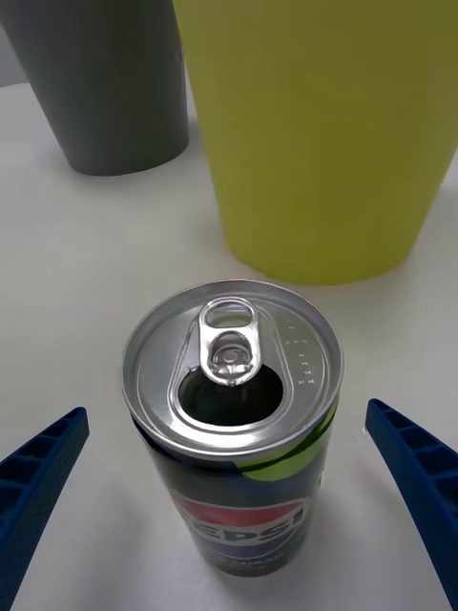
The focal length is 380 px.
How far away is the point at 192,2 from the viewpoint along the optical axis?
0.171m

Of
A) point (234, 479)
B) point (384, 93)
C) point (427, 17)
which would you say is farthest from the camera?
point (384, 93)

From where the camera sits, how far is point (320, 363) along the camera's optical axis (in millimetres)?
87

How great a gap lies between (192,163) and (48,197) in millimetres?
162

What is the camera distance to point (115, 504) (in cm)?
16.2

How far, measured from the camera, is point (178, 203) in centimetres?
36.4

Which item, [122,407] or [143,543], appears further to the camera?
[122,407]

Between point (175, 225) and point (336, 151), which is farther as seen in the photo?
point (175, 225)

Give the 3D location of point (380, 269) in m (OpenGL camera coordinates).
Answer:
(0.107, 0.027, -0.257)

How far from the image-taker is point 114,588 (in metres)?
0.139

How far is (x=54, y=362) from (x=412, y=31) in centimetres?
24.2

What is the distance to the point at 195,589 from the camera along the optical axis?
0.454ft

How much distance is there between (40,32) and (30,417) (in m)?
0.335

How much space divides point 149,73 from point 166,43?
3.3cm

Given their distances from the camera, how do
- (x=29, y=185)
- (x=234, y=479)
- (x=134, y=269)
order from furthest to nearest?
1. (x=29, y=185)
2. (x=134, y=269)
3. (x=234, y=479)

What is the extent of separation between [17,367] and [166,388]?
17.8 cm

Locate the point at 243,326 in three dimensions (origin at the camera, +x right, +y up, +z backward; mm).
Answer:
(5, -5, -93)

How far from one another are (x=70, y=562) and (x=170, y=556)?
39 millimetres

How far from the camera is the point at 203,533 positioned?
0.110 metres

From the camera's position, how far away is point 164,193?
0.384m

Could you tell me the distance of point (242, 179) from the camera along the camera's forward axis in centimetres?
22.4

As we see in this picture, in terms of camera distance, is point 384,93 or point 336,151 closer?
point 384,93

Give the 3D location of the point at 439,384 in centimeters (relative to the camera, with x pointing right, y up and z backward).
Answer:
(11.3, -4.0, -19.7)
